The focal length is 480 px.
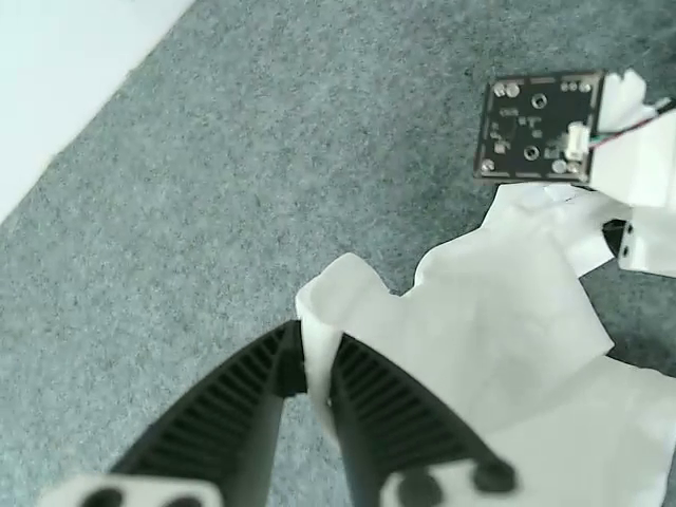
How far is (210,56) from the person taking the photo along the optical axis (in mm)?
402

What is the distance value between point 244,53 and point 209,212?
134 millimetres

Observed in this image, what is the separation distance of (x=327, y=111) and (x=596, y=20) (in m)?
0.185

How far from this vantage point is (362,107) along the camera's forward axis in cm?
34.9

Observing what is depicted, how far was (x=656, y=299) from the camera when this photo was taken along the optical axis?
27.0 cm

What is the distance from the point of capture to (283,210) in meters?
0.356

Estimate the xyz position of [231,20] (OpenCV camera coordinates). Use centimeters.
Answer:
(-8.7, -19.6, 40.1)

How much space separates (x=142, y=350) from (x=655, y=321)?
0.352m

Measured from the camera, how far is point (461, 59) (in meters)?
0.330

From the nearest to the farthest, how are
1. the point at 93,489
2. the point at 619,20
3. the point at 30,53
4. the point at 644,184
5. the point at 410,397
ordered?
the point at 93,489, the point at 410,397, the point at 644,184, the point at 619,20, the point at 30,53

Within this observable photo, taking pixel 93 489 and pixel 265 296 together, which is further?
pixel 265 296

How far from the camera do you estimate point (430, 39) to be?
0.340 m

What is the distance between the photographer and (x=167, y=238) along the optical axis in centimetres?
38.7

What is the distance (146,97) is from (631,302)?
400mm

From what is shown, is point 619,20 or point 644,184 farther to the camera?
point 619,20

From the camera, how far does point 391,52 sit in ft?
1.145

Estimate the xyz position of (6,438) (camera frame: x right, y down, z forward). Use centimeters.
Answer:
(-28.4, 15.9, 40.9)

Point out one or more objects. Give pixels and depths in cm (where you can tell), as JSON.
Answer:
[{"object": "white shirt", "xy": [507, 318]}, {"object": "grey table", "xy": [265, 158], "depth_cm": 36.9}, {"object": "dark circuit board", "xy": [539, 126], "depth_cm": 16.4}]
